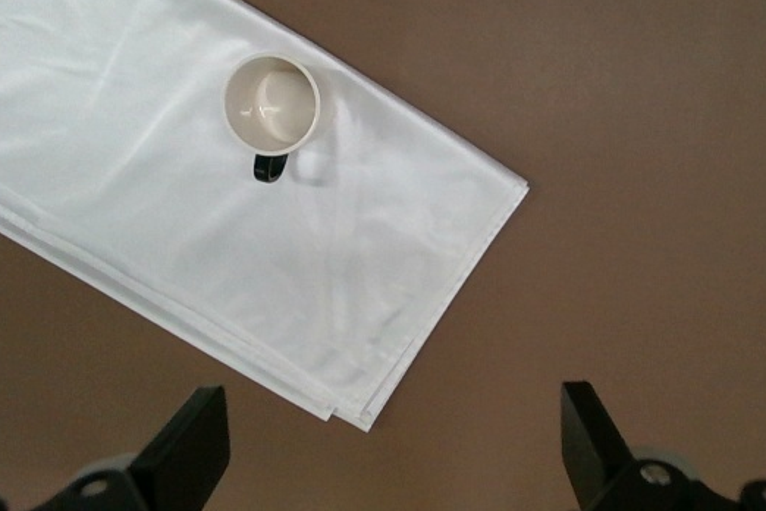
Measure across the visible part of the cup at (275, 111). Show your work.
True size ≈ 10.5 cm
Endpoints: (249, 58), (294, 148)
Size in pixels = √((294 − 249)² + (148 − 58)²) = 101 px
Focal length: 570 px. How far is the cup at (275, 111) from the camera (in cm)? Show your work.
Distance from the camera = focal length × true size ÷ size in pixels = 570 × 10.5 ÷ 101 = 59.3 cm
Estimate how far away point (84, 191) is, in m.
0.637
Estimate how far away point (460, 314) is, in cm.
64.2
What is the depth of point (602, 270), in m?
0.628
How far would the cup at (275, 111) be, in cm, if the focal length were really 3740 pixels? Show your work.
Distance from the camera = focal length × true size ÷ size in pixels = 3740 × 10.5 ÷ 101 = 388.8 cm
